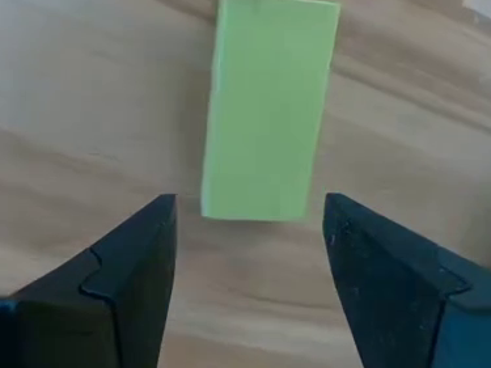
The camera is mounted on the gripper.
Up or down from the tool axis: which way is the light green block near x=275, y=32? up
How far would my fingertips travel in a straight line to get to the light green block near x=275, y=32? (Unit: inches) 1.8 inches
